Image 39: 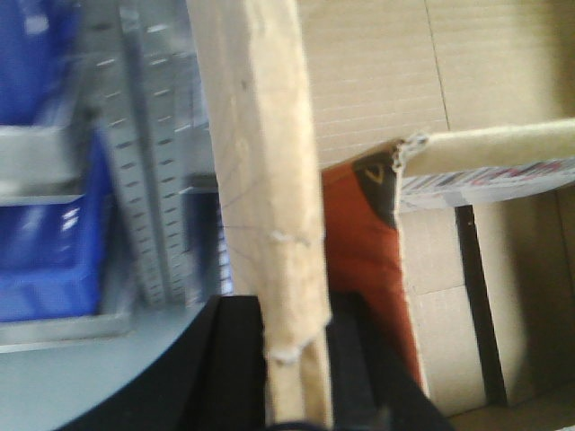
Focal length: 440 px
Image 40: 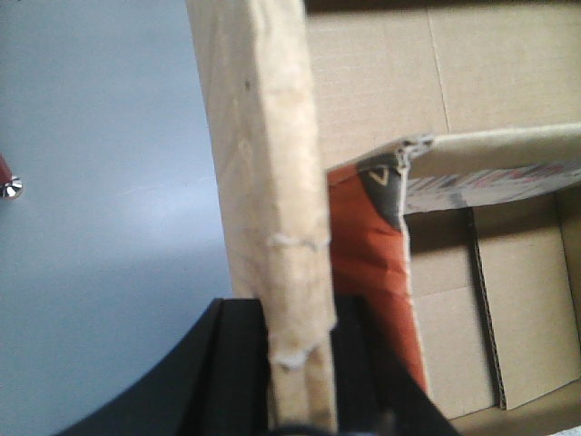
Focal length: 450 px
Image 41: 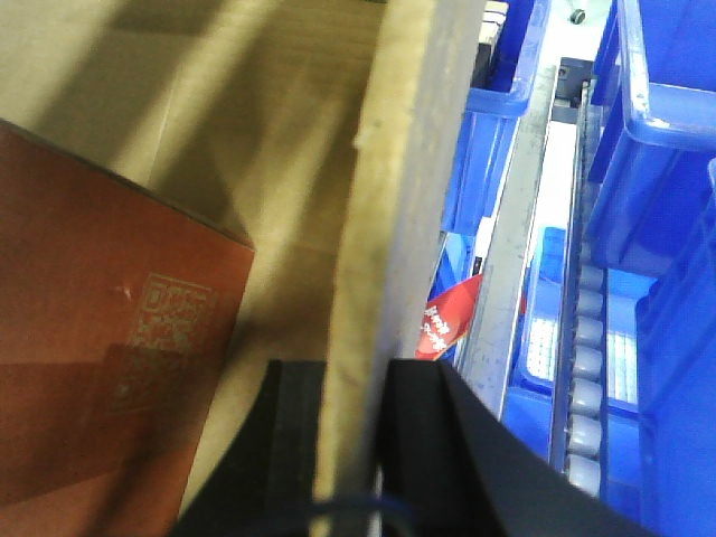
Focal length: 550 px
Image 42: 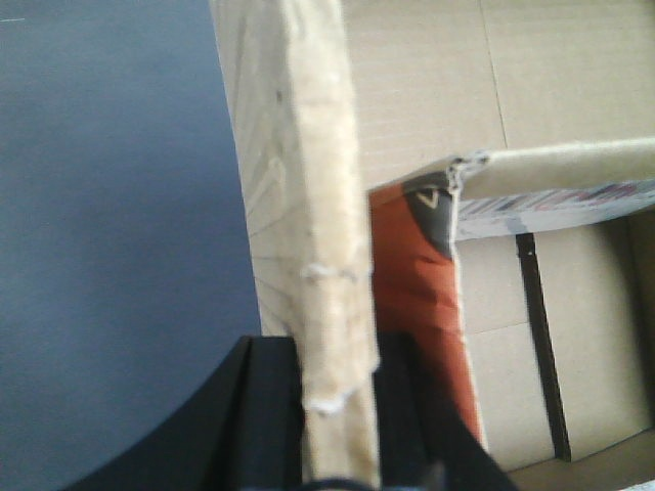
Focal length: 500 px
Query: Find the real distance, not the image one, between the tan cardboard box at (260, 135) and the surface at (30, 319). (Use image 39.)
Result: ~97.5 cm
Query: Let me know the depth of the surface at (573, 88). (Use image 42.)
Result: ~31.0 cm
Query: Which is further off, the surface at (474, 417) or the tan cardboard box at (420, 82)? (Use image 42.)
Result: the tan cardboard box at (420, 82)
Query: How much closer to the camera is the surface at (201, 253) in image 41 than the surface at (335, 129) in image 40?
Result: 13.4 cm
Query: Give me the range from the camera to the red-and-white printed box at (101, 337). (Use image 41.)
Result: ~17.3 cm
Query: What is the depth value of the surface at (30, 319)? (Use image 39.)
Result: ~88.4 cm
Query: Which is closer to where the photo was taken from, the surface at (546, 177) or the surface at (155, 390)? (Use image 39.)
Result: the surface at (155, 390)
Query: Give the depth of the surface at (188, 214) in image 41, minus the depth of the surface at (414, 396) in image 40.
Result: 12.6 cm
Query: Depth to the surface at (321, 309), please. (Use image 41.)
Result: ~26.2 cm
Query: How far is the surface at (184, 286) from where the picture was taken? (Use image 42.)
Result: ~50.7 cm
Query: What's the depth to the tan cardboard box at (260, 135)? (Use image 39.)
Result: ~8.0 cm
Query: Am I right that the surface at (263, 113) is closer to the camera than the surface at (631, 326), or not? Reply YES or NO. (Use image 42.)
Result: YES
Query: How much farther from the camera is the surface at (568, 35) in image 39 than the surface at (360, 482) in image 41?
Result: 23.9 cm
